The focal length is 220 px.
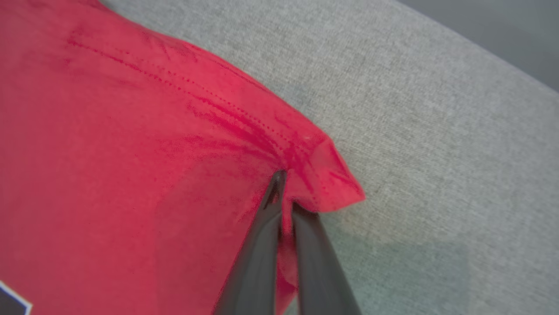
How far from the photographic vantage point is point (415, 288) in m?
0.090

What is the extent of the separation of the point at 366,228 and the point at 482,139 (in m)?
0.066

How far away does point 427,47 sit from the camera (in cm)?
9.7

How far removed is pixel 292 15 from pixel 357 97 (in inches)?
1.86

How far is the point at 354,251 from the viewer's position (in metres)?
0.088

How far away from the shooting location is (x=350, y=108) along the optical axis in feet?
0.307

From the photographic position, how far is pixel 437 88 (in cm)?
9.4

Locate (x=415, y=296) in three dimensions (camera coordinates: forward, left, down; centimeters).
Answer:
(9.0, -5.9, 6.1)

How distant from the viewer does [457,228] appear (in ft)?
0.292

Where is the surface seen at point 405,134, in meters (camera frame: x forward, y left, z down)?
(0.091, -0.055, -0.010)

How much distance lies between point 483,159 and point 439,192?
0.087 ft

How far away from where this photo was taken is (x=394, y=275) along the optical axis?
8.9 cm

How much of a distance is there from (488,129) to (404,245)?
0.065 m

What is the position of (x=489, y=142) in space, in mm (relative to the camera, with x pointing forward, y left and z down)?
(92, -95, -6)

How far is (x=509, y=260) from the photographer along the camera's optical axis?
91mm

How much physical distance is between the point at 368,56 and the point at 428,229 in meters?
0.079

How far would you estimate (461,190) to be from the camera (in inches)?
3.50
